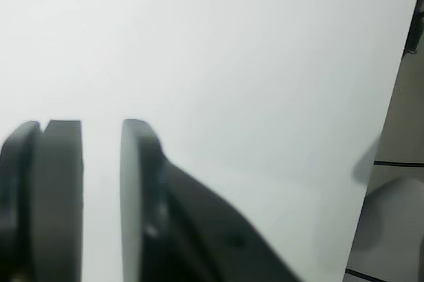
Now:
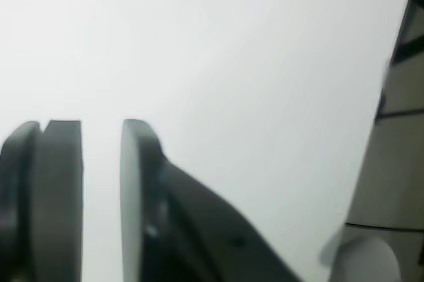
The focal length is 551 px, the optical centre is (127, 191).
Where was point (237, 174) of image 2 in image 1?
[254, 73]
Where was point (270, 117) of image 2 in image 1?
[289, 7]
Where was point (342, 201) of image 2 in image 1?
[374, 111]
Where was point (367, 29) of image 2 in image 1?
out of view
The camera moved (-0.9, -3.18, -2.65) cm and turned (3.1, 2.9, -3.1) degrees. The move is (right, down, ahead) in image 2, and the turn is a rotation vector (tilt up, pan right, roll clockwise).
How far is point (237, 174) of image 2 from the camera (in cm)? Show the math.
Match in image 1: (254, 73)
Lens distortion: small
Corrected for the turn = (254, 73) rotated by (-3.1, -2.9, 3.1) degrees = (229, 111)
Shift in y = 111 - 174 = -63 px
Pixels from centre = 111 - 191 = -80 px
Depth = (focal length × move down - pixels from centre × move ahead) / shift = (551 × (-3.18) - (-80) × (-2.65)) / (-63) = (-1752.18 - 212) / (-63) = -1964.18 / (-63) = 31.2 cm
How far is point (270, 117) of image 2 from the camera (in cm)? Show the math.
Match in image 1: (289, 7)
Lens distortion: small
Corrected for the turn = (289, 7) rotated by (-3.1, -2.9, 3.1) degrees = (265, 50)
Shift in y = 50 - 117 = -67 px
Pixels from centre = 50 - 191 = -141 px
Depth = (focal length × move down - pixels from centre × move ahead) / shift = (551 × (-3.18) - (-141) × (-2.65)) / (-67) = (-1752.18 - 373.65) / (-67) = -2125.83 / (-67) = 31.7 cm
